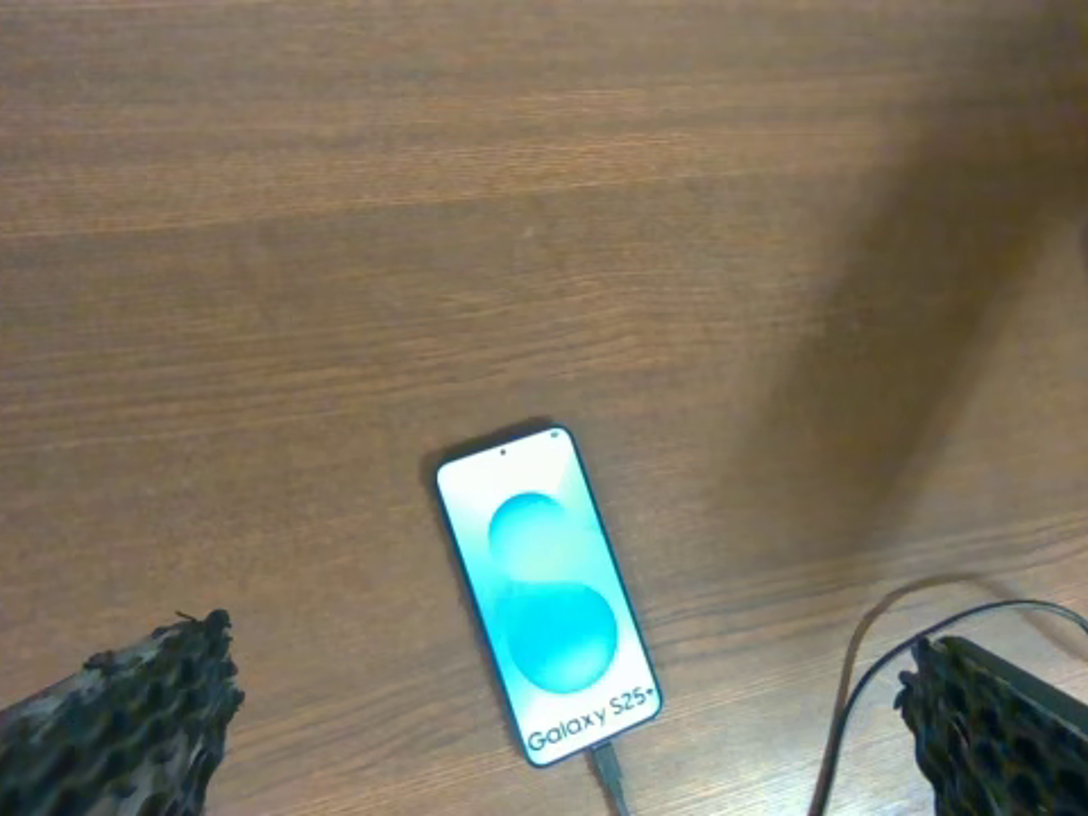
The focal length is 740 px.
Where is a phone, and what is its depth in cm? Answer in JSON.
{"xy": [533, 551], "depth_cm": 37.2}
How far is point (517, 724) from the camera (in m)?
0.359
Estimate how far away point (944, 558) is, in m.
0.445
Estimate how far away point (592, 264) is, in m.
0.417
